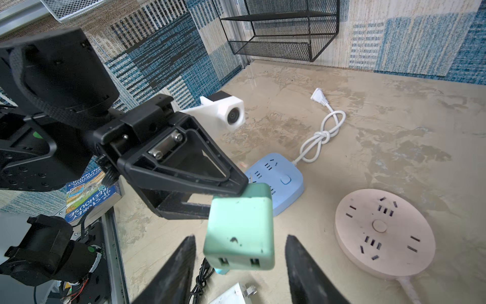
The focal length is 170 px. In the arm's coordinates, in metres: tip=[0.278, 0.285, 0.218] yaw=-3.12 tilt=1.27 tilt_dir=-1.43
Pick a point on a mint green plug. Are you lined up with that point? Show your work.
Mint green plug: at (239, 226)
Going straight down, the gripper lands at: (241, 248)
Gap right in the image ≈ 0.000 m
Gap up in the image ≈ 0.010 m
Image right, in the arm's axes = (cos(yaw), sin(yaw)) = (cos(-3.12), sin(-3.12)) = (-1.000, -0.022)
Image up, in the arm's axes = (-sin(yaw), cos(yaw)) = (0.022, -1.000)
Move = gap right · image right + gap up · image up = 0.000 · (-1.000, -0.022) + 0.010 · (0.022, -1.000) = (0.000, -0.010) m
New position = tip + move = (0.278, 0.285) + (0.000, -0.010) = (0.278, 0.275) m
Distance to move = √(0.000² + (-0.010)²) = 0.010 m
Lined up (within 0.02 m)? 0.010 < 0.02, so yes
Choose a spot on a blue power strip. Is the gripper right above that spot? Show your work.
Blue power strip: at (276, 178)
Going straight down, the gripper lands at: (241, 248)
Gap right in the image ≈ 0.009 m
Gap up in the image ≈ 0.155 m
Image right, in the arm's axes = (cos(yaw), sin(yaw)) = (cos(-3.12), sin(-3.12)) = (-1.000, -0.022)
Image up, in the arm's axes = (-sin(yaw), cos(yaw)) = (0.022, -1.000)
Move = gap right · image right + gap up · image up = 0.009 · (-1.000, -0.022) + 0.155 · (0.022, -1.000) = (-0.006, -0.155) m
New position = tip + move = (0.278, 0.285) + (-0.006, -0.155) = (0.272, 0.130) m
Distance to move = √((-0.006)² + (-0.155)²) = 0.155 m
Lined up (within 0.02 m)? 0.155 ≥ 0.02, so no
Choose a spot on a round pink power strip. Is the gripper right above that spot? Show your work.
Round pink power strip: at (381, 231)
Going straight down, the gripper lands at: (241, 248)
Gap right in the image ≈ 0.127 m
Gap up in the image ≈ 0.055 m
Image right, in the arm's axes = (cos(yaw), sin(yaw)) = (cos(-3.12), sin(-3.12)) = (-1.000, -0.022)
Image up, in the arm's axes = (-sin(yaw), cos(yaw)) = (0.022, -1.000)
Move = gap right · image right + gap up · image up = 0.127 · (-1.000, -0.022) + 0.055 · (0.022, -1.000) = (-0.126, -0.058) m
New position = tip + move = (0.278, 0.285) + (-0.126, -0.058) = (0.152, 0.227) m
Distance to move = √((-0.126)² + (-0.058)²) = 0.139 m
Lined up (within 0.02 m)? 0.139 ≥ 0.02, so no
